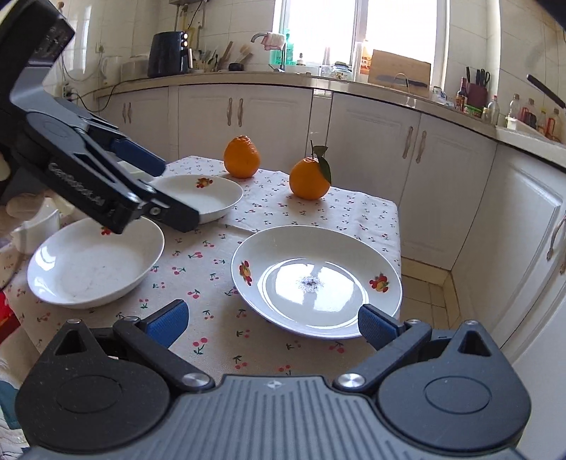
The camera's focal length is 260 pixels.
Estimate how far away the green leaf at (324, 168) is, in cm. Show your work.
Physical span: about 5.3 cm
Edge pixels: (321, 155), (329, 183)
Span in pixels = sqrt((329 - 321)^2 + (183 - 155)^2) = 29 px
Distance from the camera = focal length * physical span / span in pixels = 260 * 5.3 / 29 = 47.5 cm
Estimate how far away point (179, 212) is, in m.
0.155
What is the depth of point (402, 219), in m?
1.116
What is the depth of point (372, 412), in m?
0.044
